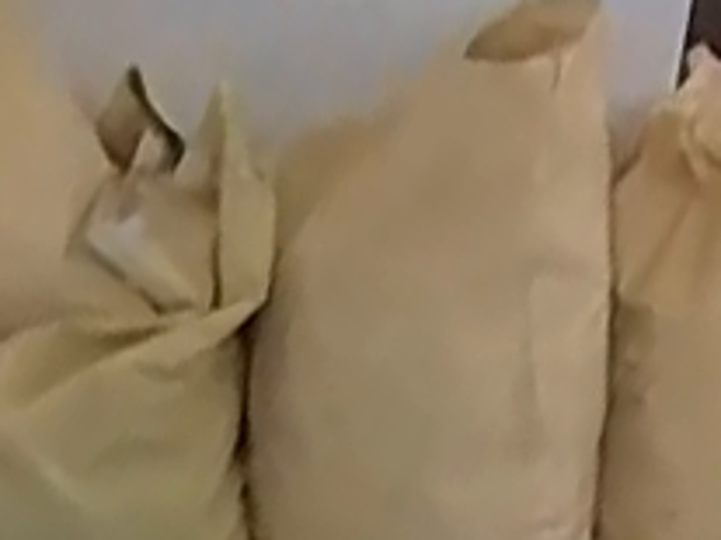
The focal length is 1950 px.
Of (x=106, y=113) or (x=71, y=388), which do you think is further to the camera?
(x=106, y=113)

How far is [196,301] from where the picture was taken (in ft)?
5.81

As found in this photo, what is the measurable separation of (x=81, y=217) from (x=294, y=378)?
0.27 m

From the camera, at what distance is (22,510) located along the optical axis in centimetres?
179.6

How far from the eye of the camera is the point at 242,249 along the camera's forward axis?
1.80 meters

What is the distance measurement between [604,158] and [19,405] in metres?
0.57

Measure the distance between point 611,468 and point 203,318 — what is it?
392 mm

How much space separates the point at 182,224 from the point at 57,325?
0.502 ft

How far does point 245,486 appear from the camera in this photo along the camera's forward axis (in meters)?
1.88

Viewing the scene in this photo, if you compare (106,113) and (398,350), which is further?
(106,113)

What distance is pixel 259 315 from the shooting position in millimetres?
1821

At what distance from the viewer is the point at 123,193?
1806 mm

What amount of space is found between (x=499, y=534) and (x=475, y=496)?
0.04 m

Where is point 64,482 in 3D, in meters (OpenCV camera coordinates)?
(-0.269, 0.193, 1.774)

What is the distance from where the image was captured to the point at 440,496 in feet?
5.56

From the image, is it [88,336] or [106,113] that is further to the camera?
[106,113]

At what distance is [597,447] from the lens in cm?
177.0

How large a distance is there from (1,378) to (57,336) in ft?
0.23

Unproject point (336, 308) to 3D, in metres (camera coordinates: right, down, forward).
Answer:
(-0.021, 0.032, 1.645)

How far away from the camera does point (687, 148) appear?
178.5 cm

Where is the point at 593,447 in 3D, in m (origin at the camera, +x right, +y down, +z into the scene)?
(0.213, 0.162, 1.768)
